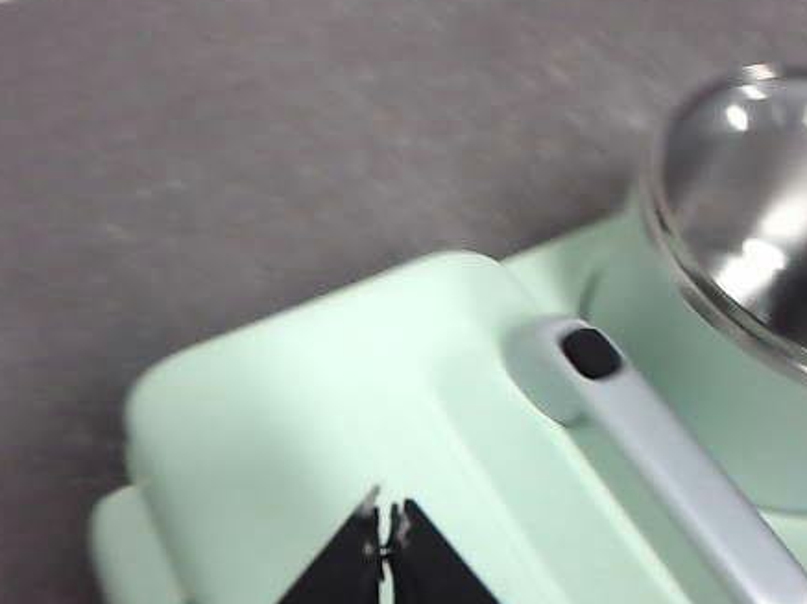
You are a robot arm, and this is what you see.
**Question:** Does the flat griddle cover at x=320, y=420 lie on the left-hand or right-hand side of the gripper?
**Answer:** Left

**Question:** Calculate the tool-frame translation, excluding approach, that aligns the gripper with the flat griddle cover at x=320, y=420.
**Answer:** 2.5 centimetres to the left / 6.5 centimetres down

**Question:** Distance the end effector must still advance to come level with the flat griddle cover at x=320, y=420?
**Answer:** 16.4 centimetres

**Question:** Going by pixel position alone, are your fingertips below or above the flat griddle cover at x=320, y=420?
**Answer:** Below

